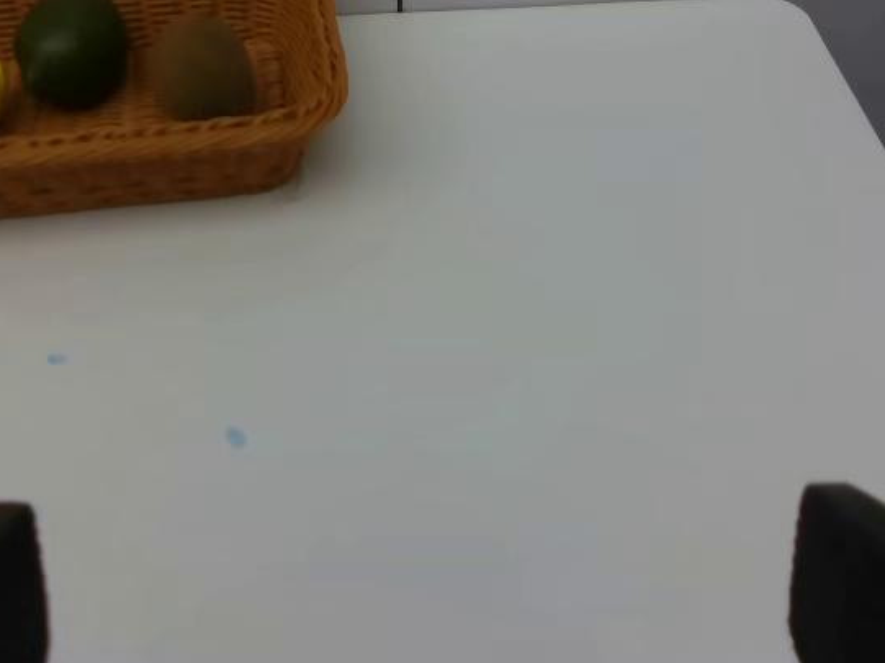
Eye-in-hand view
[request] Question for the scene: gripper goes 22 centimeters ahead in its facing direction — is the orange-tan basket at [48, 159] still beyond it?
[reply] yes
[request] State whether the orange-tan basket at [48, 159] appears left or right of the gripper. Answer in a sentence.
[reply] The lateral correction needed for the orange-tan basket at [48, 159] is to the left.
